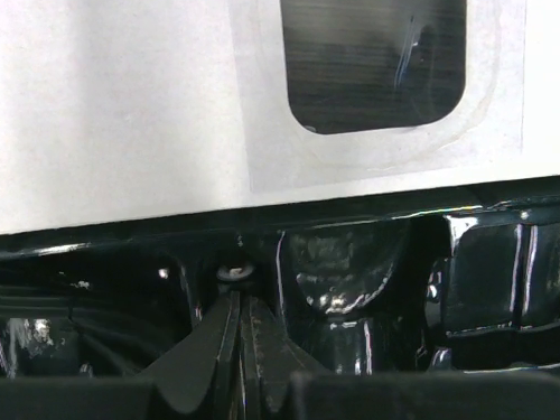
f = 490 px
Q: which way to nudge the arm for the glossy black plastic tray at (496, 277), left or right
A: The glossy black plastic tray at (496, 277)? right.
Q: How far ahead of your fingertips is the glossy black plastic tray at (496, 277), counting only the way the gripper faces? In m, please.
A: That'd be 0.014 metres.
